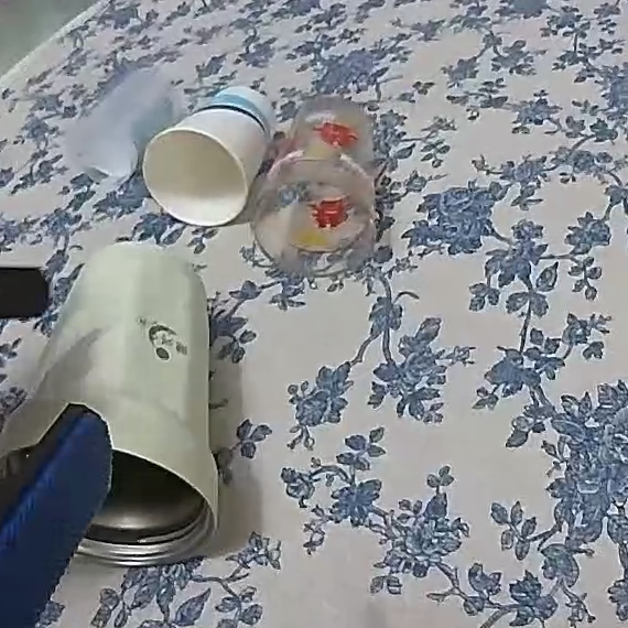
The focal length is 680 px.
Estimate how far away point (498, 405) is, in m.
0.30
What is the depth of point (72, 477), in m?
0.10
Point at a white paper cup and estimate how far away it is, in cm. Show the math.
Location: (201, 165)
Endpoints: (159, 202), (270, 126)
Size in pixels = sqrt((270 - 159)^2 + (202 - 126)^2) = 135 px
True size: about 8.8 cm
Distance from the camera = focal length * true size / size in pixels = 680 * 8.8 / 135 = 44.3 cm
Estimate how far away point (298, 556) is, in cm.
25.5
